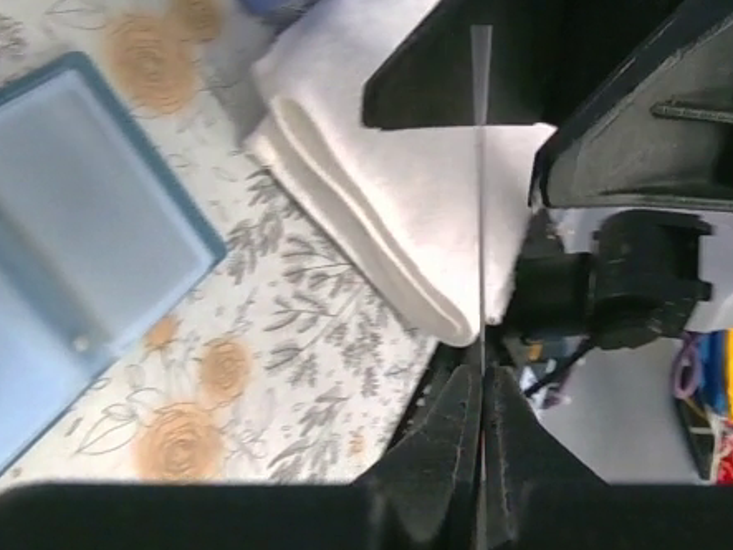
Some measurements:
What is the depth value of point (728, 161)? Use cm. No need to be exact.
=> About 18 cm.
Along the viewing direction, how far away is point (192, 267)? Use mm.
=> 328 mm from the camera.
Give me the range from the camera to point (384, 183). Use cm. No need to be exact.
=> 39 cm.
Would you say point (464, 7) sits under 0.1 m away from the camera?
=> nope
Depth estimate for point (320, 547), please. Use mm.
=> Depth: 33 mm.
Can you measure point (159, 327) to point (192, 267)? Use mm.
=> 29 mm or so.
